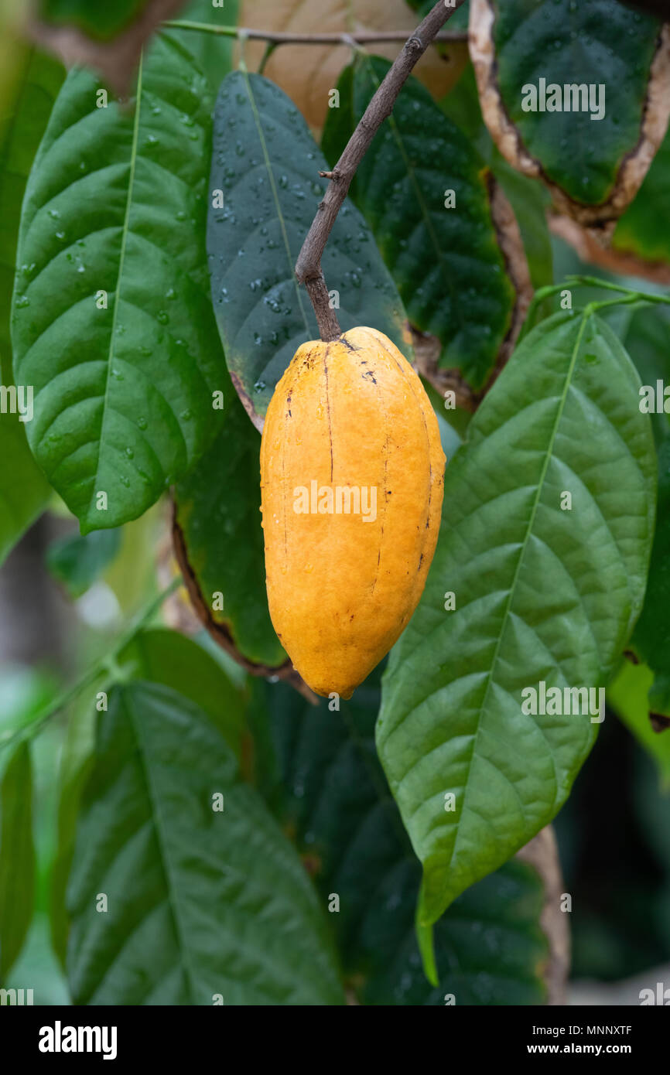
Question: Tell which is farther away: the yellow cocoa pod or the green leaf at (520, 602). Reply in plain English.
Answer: Of the yellow cocoa pod and the green leaf at (520, 602), the more remote from the camera is the green leaf.

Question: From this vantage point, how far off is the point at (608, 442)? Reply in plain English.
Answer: The point at (608, 442) sits 711 mm from the camera.

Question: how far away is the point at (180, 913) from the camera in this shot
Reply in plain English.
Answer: The distance between the camera and the point at (180, 913) comes out to 911 mm.

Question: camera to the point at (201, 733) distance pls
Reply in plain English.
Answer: The estimated depth of the point at (201, 733) from the camera is 954 mm.

